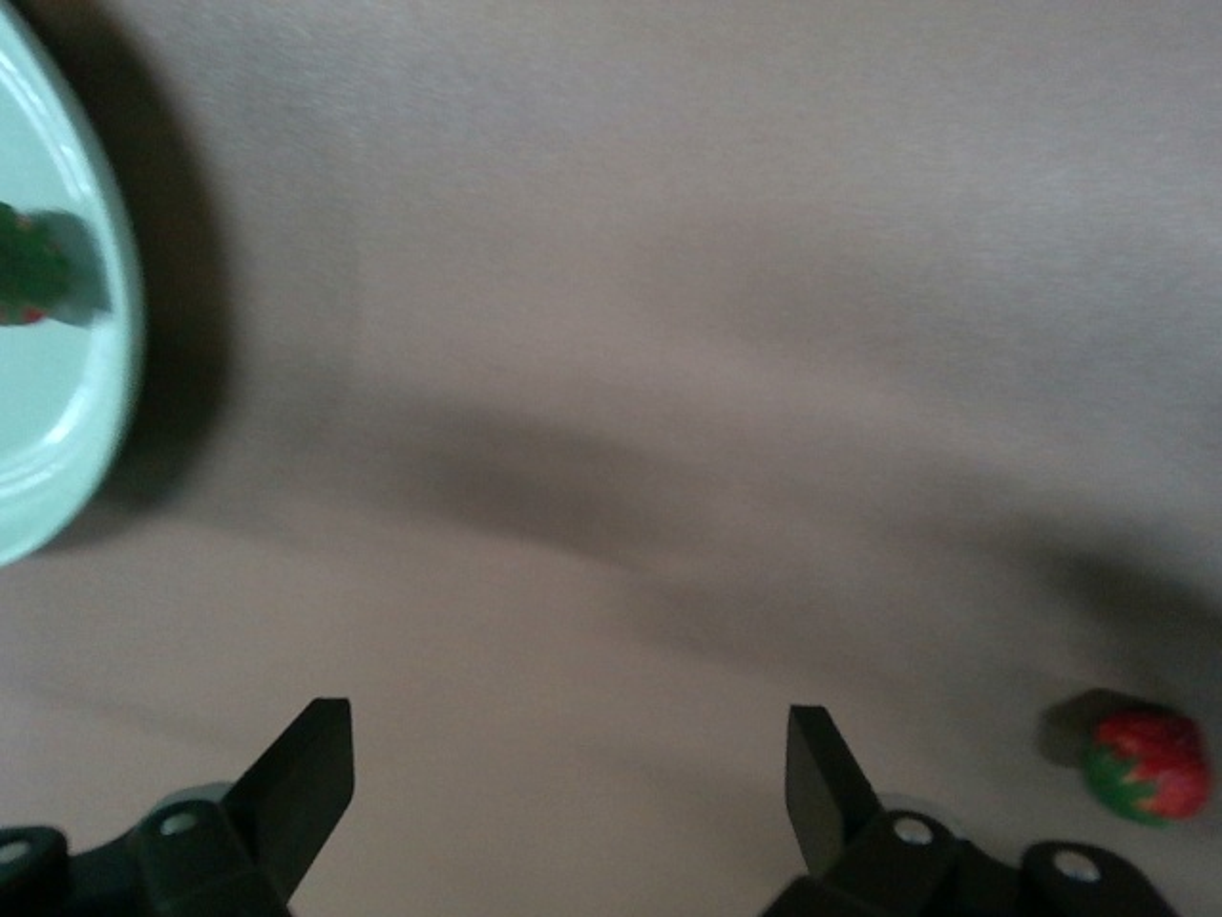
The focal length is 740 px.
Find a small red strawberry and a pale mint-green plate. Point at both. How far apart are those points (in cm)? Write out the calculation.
Small red strawberry: at (1148, 768), depth: about 22.4 cm
Pale mint-green plate: at (69, 371), depth: about 21.2 cm
Offset in the image plane: about 34.2 cm
Depth offset = 22.4 - 21.2 = 1.2 cm
Distance = sqrt(offset in the image plane^2 + depth offset^2) = sqrt(34.2^2 + 1.2^2) = 34.2 cm
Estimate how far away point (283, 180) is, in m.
0.194
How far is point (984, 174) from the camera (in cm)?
17.9
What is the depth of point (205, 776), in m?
0.279
